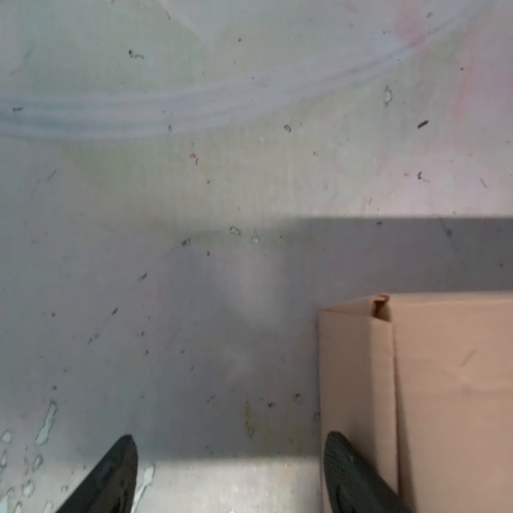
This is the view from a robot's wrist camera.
From the hand's current position, the box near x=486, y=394 is to the right.
The box is at a depth of 7.9 cm.
In the wrist view, the vertical jog that puts the tool tip in line with the box is 2.6 cm up.
